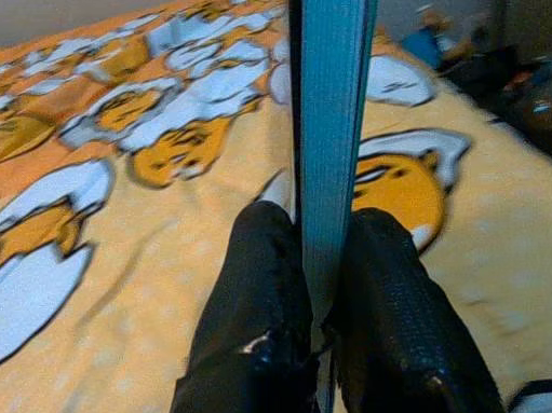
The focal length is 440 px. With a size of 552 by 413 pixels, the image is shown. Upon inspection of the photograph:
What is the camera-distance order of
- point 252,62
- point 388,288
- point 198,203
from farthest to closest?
point 252,62 → point 198,203 → point 388,288

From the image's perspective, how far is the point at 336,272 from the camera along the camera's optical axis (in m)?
0.083

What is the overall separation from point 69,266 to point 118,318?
0.091 meters

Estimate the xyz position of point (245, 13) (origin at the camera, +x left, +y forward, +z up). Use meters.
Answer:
(0.062, 0.878, 0.397)

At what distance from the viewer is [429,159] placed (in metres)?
0.356

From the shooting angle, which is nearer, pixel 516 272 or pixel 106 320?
pixel 516 272

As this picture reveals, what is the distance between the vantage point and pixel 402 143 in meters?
0.376

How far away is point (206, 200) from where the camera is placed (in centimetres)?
38.6

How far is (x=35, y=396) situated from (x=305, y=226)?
28.5 cm

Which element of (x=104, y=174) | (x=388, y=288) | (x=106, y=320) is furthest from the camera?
(x=104, y=174)

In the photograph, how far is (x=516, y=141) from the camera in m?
0.388

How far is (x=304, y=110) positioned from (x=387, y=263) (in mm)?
29

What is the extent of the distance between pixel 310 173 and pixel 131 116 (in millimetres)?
570

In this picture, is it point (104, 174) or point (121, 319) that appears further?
point (104, 174)

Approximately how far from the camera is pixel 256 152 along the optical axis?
1.389 feet

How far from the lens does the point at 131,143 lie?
1.695ft

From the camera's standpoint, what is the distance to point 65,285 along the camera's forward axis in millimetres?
356

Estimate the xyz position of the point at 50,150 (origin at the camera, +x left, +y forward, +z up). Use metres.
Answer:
(0.297, 0.573, 0.074)

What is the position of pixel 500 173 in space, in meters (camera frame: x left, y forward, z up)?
(-0.175, 0.336, 0.026)

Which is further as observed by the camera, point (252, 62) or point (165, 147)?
point (252, 62)

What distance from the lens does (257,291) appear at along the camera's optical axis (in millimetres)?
65

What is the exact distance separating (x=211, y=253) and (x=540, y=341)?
0.712 ft

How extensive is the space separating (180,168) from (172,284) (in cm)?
15.7
